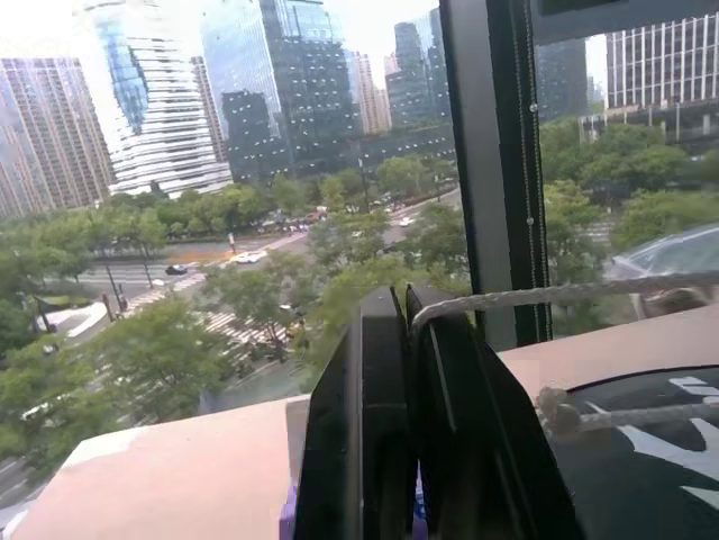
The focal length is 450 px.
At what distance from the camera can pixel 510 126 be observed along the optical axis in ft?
2.455

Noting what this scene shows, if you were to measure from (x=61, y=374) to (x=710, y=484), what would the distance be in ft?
3.439

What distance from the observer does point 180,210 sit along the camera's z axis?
0.872m

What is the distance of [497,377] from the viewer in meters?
0.067

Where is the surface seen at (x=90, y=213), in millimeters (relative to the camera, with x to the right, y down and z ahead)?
(-520, -112, 848)

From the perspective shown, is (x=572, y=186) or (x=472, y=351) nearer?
(x=472, y=351)

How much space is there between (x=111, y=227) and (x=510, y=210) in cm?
75.9

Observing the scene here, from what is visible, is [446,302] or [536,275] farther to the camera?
[536,275]

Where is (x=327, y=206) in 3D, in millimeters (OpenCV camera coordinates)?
(-66, -134, 920)

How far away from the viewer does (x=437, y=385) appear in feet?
0.215

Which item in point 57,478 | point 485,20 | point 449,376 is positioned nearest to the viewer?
point 449,376

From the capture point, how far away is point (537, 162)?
0.778 meters

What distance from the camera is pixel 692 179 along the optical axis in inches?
36.65

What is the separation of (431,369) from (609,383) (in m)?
0.318

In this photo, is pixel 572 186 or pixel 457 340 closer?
pixel 457 340

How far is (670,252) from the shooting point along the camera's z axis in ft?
2.975

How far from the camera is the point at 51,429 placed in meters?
0.912

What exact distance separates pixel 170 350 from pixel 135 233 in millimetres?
254

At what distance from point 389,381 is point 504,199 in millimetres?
784

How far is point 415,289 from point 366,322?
14 millimetres

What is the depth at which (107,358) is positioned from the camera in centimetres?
91.2

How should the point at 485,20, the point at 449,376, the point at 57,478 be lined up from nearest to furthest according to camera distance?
the point at 449,376, the point at 57,478, the point at 485,20

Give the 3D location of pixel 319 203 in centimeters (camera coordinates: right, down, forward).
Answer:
(-8.2, -14.0, 91.5)
